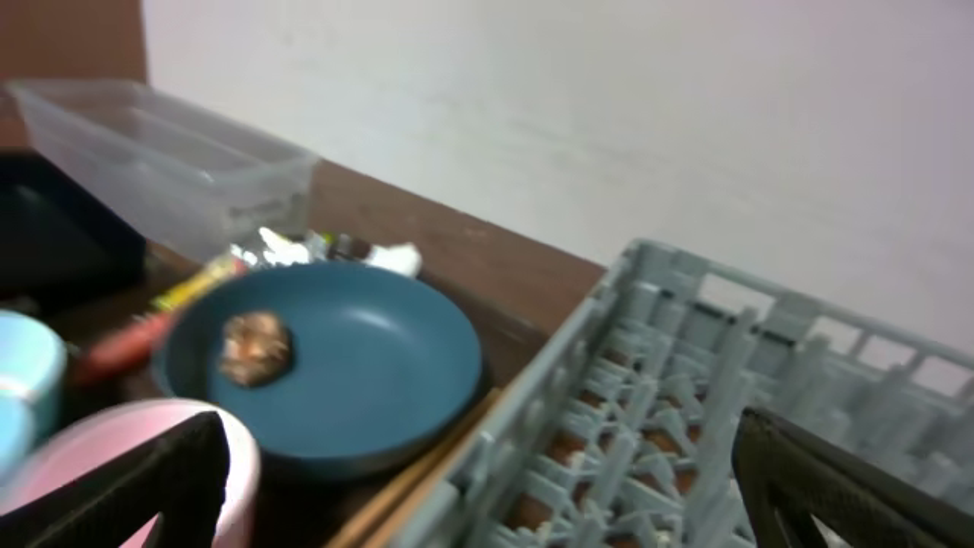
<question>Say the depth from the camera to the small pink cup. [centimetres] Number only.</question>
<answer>19.7</answer>
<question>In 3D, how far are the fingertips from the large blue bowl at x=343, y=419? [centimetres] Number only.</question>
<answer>26.0</answer>
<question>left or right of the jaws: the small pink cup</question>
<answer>left</answer>
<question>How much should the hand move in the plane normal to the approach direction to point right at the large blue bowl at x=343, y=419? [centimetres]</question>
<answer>left by 9.4, then down by 15.6</answer>
